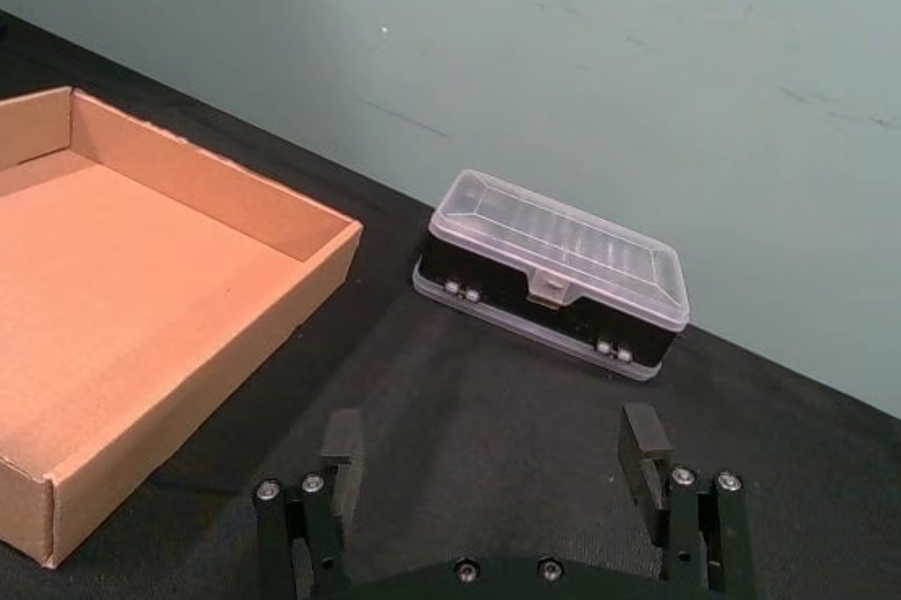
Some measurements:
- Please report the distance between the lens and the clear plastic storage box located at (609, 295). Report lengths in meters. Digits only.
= 0.355
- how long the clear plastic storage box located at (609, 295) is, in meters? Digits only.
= 0.153
